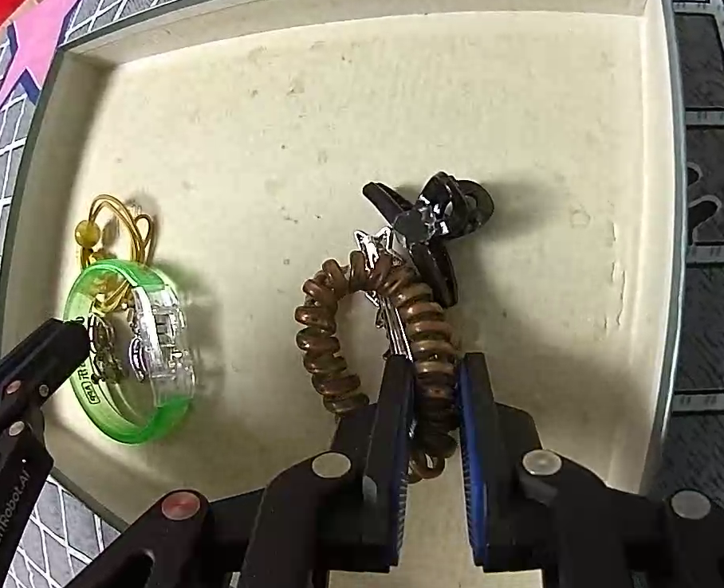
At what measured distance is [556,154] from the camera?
133 mm

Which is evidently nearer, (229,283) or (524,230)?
(524,230)

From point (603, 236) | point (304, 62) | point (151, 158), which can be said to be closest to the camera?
point (603, 236)

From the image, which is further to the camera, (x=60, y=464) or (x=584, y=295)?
(x=60, y=464)

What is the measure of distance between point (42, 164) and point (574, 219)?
0.861ft

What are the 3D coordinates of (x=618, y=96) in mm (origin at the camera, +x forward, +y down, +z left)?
(126, -60, -77)

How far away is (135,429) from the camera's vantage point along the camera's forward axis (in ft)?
0.600

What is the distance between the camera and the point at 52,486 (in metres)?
0.238

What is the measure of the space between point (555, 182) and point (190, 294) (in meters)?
0.140

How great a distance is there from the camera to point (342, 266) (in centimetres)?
15.9

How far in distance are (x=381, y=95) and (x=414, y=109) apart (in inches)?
0.55

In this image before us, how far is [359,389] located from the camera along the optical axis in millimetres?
152

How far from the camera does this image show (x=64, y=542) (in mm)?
234

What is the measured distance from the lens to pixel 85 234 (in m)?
0.204

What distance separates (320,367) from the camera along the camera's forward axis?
14.9 centimetres

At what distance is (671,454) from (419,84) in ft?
0.467

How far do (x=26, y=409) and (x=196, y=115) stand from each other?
139mm

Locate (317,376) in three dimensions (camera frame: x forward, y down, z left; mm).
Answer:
(149, 25, 14)

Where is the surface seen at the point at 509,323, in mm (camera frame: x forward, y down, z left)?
(136, 9, -42)

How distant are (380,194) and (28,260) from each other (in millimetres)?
209

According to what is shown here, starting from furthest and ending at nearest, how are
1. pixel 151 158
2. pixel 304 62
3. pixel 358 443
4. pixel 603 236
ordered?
pixel 151 158, pixel 304 62, pixel 603 236, pixel 358 443

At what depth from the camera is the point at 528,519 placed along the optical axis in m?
0.067
